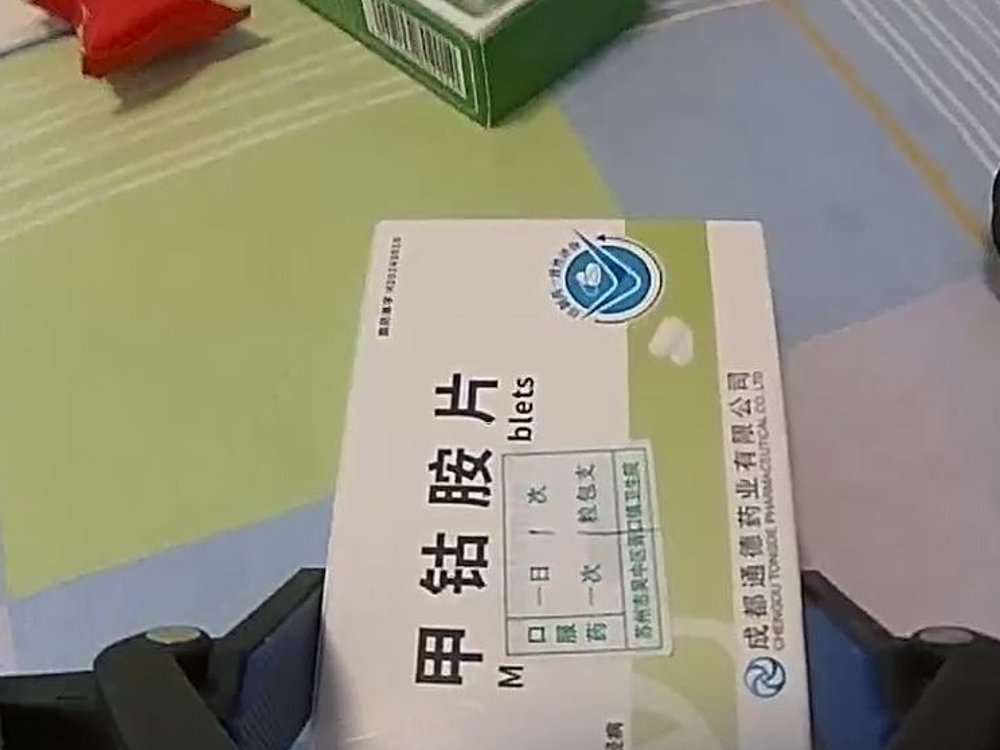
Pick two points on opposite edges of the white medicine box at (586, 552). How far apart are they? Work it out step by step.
Physical size ≈ 7.0 cm
Edge pixels: (327, 552), (797, 552)
Size in pixels = 797 − 327 = 470 px
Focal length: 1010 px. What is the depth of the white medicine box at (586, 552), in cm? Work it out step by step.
Depth = focal length × physical size / size in pixels = 1010 × 7.0 / 470 = 15.0 cm
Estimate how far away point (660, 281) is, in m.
0.170
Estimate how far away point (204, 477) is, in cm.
18.9
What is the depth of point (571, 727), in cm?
13.0
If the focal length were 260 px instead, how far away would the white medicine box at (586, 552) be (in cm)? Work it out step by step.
Depth = focal length × physical size / size in pixels = 260 × 7.0 / 470 = 3.9 cm
